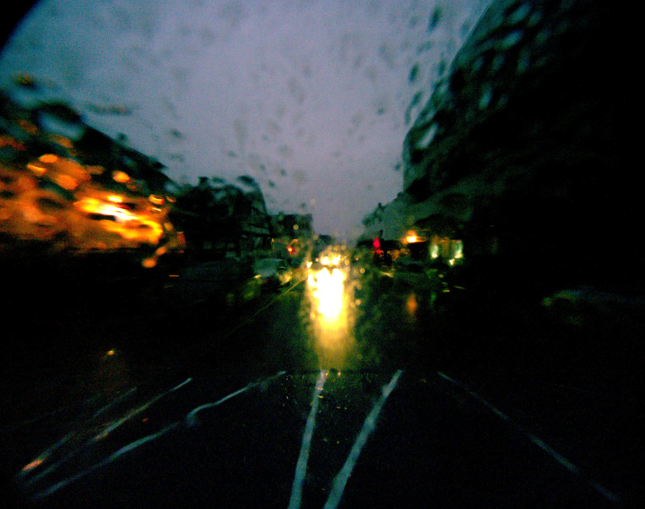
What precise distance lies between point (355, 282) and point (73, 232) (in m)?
13.0

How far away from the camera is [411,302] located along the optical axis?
323 inches

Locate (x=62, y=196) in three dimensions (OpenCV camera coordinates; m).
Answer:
(-8.92, -2.05, 7.73)

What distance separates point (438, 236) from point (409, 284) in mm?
5980

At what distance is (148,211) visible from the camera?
1095 cm

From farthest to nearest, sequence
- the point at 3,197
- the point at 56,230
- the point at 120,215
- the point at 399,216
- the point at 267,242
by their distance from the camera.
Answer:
the point at 399,216 > the point at 267,242 > the point at 120,215 > the point at 56,230 > the point at 3,197

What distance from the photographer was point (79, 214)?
26.6ft

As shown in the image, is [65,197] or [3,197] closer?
[3,197]

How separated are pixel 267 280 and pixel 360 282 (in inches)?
261

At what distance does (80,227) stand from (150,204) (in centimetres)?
250

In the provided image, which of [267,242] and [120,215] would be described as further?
[267,242]

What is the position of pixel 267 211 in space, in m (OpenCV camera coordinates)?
(-6.12, -5.02, 24.73)

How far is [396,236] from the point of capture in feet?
129

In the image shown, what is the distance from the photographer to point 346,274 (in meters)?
20.4

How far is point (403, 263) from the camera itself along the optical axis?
26.6 meters

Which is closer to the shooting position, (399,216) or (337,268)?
(337,268)

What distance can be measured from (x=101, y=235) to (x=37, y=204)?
2110mm

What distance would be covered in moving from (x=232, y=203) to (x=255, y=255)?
5247 mm

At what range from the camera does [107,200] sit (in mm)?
8602

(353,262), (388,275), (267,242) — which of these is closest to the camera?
(388,275)

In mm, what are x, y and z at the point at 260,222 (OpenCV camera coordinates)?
(-6549, -3539, 23468)

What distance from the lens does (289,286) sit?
12.5m

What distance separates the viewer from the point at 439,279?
50.1 ft
